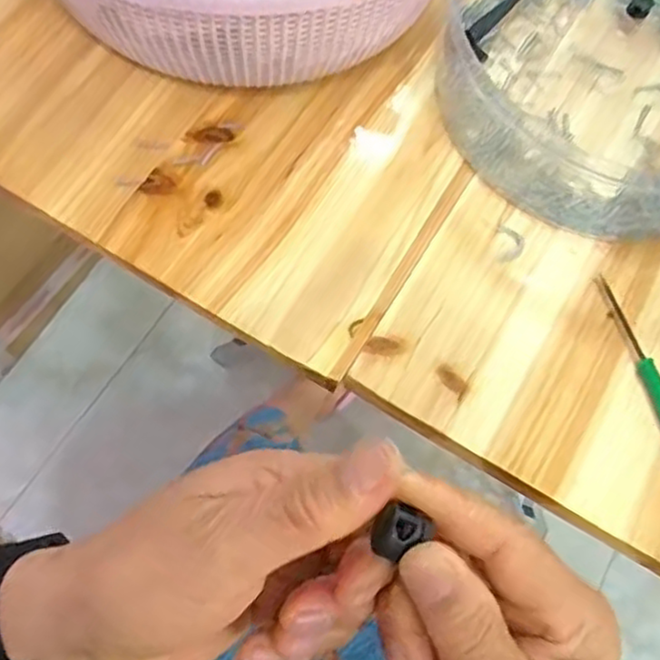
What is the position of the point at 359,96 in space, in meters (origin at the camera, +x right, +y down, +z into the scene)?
(0.016, -0.130, 0.397)

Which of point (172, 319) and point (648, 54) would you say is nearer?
point (648, 54)

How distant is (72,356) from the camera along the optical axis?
1160 millimetres

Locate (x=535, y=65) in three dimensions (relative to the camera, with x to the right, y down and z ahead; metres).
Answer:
(0.118, -0.152, 0.408)

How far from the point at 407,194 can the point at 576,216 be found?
8.7 centimetres

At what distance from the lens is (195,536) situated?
20.4cm

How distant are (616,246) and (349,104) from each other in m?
0.162

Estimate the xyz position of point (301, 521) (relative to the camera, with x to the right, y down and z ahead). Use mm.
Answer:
(-8, 55, 200)

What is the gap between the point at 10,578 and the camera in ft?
0.738

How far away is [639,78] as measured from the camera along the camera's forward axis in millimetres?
409

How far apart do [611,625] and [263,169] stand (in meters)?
0.266

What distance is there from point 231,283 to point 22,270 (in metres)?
0.711

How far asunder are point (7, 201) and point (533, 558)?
81.4 cm

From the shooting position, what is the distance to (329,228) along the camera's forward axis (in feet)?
1.183

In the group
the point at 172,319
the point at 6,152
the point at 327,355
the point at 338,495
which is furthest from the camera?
the point at 172,319

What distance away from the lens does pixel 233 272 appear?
1.137ft

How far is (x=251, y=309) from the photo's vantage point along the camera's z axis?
339 mm

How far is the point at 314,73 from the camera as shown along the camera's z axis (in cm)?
36.6

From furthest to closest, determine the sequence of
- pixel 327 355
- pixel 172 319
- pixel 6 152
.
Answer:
pixel 172 319
pixel 6 152
pixel 327 355

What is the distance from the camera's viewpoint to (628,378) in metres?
0.333

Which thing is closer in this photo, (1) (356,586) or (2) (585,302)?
(1) (356,586)

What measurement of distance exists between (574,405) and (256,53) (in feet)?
0.733

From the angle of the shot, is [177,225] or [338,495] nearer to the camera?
[338,495]
